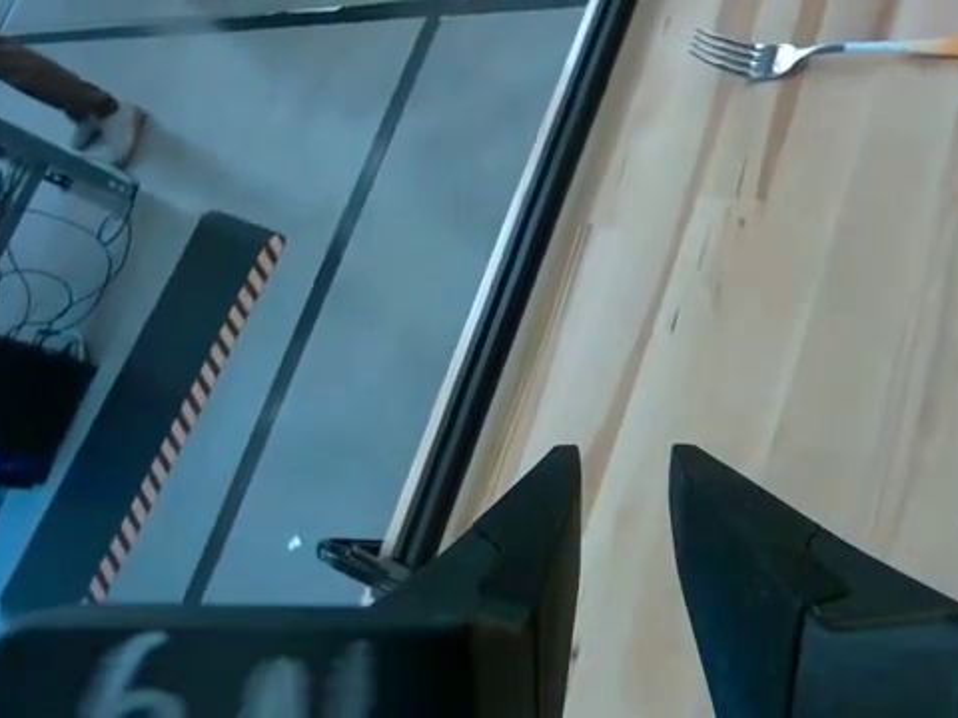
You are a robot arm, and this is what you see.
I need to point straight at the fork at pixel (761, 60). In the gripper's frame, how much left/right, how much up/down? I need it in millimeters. Go 111 millimeters to the right and 99 millimeters up.
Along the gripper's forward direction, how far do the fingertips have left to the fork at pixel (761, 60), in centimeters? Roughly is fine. 36 centimeters along the approach axis.
